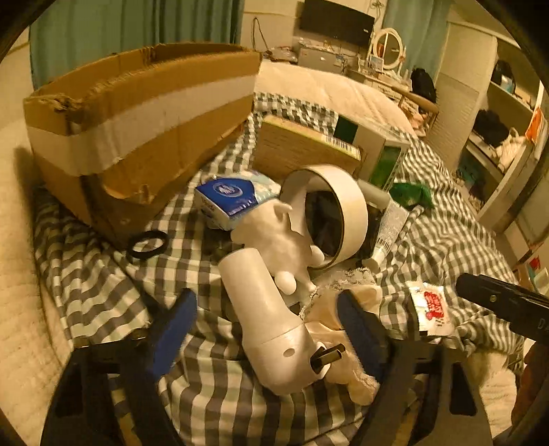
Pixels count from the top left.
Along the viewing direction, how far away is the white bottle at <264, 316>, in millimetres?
107
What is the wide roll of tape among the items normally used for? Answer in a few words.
Sealing boxes and packages
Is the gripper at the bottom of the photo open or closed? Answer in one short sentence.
The gripper is open.
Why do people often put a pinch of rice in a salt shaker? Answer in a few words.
To absorb moisture and prevent clumping
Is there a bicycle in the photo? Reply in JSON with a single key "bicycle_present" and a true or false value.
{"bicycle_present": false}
